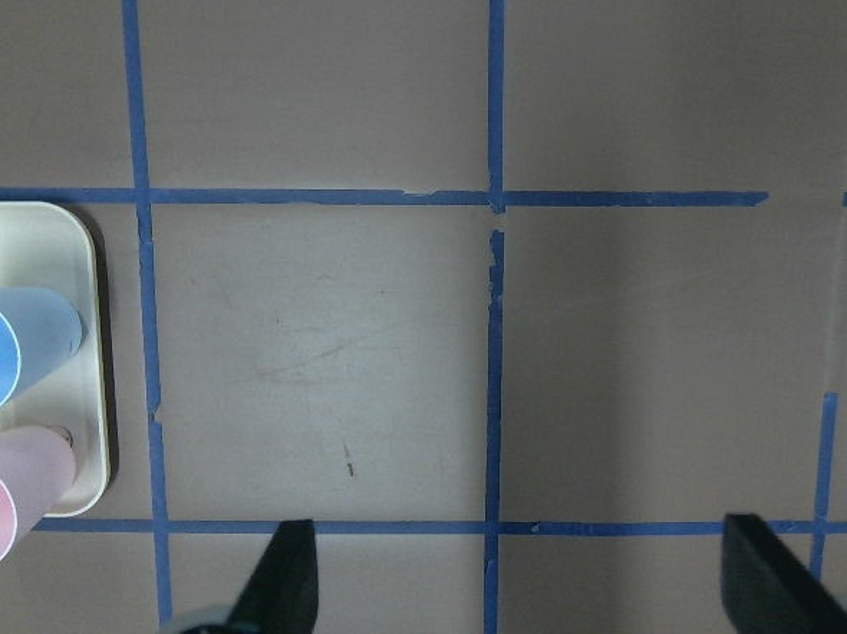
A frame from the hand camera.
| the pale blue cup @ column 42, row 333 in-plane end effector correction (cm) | left 27.4 / up 0.4 |
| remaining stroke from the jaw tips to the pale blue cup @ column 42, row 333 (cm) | 24.9 |
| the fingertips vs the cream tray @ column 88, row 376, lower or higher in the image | lower |
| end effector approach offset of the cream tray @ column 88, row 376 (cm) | 30.2 |
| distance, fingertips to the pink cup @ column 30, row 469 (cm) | 39.4 |
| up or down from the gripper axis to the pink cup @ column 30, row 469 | down |
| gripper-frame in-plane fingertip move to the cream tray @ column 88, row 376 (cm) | left 27.8 / down 3.6 |
